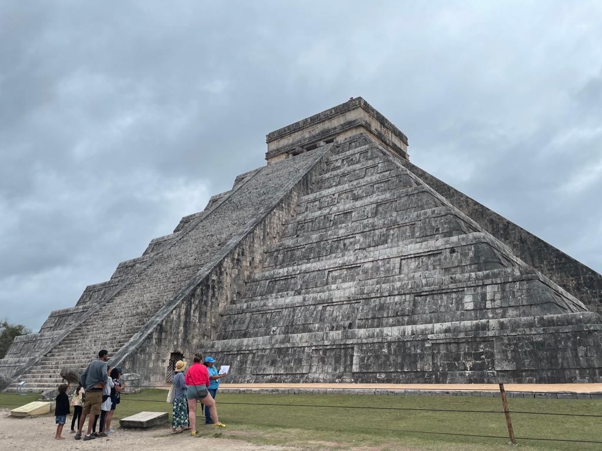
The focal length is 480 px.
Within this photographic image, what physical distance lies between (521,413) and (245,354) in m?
7.30

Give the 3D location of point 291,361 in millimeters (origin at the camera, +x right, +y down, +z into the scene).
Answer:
(-210, 3132, 11125)

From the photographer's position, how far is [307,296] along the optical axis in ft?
41.2

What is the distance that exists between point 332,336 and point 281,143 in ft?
53.4

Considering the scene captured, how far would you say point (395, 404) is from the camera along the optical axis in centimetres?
741

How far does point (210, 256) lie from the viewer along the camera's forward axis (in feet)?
52.4

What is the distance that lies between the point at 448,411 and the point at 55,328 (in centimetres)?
1695

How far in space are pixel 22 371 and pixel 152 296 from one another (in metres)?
3.95

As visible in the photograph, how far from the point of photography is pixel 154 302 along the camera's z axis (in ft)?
47.5

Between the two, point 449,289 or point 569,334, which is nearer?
point 569,334

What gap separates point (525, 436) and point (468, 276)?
19.0ft

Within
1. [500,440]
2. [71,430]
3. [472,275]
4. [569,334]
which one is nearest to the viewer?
[500,440]

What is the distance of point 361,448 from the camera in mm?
4801

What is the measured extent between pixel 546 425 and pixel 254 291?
9.93m

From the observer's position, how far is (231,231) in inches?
674

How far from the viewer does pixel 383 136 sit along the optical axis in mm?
23984

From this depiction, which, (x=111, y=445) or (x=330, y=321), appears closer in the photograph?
(x=111, y=445)

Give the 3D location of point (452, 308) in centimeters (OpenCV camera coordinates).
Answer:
(321, 177, 1026)

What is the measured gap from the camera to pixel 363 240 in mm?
13625

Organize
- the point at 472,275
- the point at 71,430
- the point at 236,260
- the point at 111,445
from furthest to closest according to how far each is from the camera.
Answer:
the point at 236,260 > the point at 472,275 > the point at 71,430 > the point at 111,445

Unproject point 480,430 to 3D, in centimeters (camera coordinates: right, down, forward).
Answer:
(198, 226, 533)

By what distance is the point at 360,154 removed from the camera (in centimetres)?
1872
